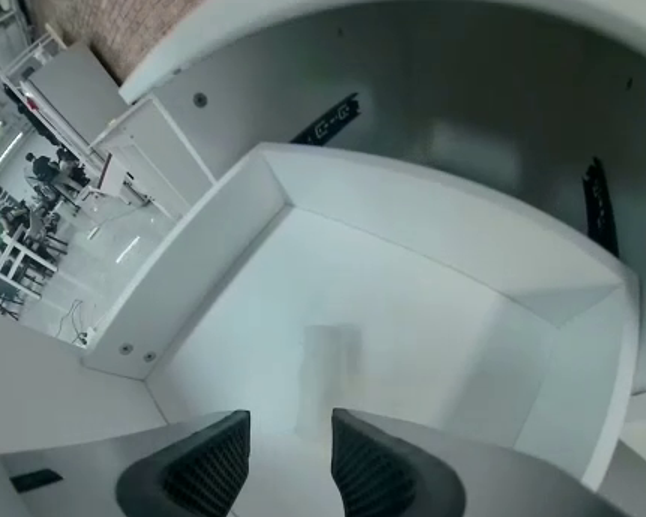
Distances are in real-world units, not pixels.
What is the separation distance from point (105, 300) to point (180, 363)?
178.4 cm

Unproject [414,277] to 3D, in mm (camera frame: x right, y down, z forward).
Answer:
(81, 16, 196)

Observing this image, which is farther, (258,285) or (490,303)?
(258,285)

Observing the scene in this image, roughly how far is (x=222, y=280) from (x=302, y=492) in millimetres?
220

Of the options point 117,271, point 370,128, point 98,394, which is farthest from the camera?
point 117,271

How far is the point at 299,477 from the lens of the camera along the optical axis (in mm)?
126

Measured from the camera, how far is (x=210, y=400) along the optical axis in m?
0.17

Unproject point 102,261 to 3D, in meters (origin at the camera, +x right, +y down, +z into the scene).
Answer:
(-1.970, -0.057, 1.505)

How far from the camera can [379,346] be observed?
0.565 ft

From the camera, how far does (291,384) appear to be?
169mm

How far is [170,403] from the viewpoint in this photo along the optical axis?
0.17 meters

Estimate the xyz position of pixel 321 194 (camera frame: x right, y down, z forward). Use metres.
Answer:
(-0.001, -0.065, 0.229)

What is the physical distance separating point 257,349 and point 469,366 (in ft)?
0.60

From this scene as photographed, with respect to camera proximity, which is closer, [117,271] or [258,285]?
[258,285]

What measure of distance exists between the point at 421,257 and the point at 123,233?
236.7 cm

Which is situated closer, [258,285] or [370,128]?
[258,285]

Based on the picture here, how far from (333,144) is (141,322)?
36.8cm

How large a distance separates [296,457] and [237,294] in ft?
0.54

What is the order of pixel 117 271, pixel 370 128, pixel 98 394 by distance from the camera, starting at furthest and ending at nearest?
1. pixel 117 271
2. pixel 370 128
3. pixel 98 394

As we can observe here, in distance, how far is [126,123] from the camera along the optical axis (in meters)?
0.47

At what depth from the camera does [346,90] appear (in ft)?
1.13

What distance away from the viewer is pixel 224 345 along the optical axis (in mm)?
198

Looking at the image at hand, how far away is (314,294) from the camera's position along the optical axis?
20.8cm
